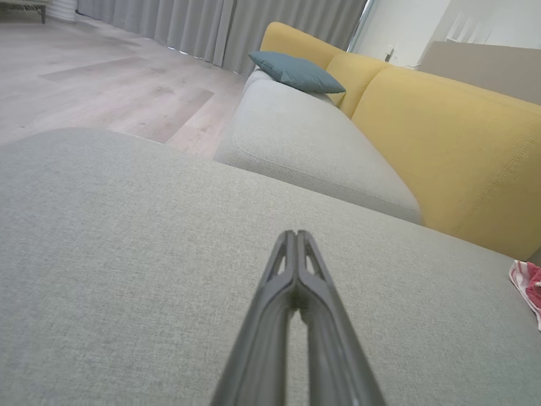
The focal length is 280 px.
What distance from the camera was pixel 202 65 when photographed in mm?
3184

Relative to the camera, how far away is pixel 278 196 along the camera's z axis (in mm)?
413

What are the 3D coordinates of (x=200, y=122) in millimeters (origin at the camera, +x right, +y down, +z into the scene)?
(-401, -462, 1647)

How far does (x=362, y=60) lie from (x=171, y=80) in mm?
1417

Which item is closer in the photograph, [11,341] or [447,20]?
[11,341]

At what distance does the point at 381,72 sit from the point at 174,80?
1552 millimetres

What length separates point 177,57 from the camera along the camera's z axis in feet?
10.159

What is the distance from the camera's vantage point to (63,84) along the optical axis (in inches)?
57.39

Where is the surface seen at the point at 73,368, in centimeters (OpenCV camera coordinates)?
(-11.6, 9.8, 16.3)

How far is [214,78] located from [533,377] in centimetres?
302.7

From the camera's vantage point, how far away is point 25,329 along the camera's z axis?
172 millimetres

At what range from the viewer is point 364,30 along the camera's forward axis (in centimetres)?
294.7

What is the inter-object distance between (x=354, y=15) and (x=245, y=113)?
127.59 inches

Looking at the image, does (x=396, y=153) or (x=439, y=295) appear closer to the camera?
(x=439, y=295)

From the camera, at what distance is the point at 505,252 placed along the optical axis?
683mm

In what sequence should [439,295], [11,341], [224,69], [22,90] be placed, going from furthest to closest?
1. [224,69]
2. [22,90]
3. [439,295]
4. [11,341]

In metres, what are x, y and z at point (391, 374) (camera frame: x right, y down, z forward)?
(0.100, 0.143, 0.213)

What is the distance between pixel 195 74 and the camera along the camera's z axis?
2.658 metres

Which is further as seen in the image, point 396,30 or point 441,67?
point 396,30

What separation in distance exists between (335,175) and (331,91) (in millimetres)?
1282

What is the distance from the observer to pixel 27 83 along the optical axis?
52.30 inches

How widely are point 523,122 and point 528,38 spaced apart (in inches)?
44.84

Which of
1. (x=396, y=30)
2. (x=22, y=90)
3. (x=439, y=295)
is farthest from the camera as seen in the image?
(x=396, y=30)
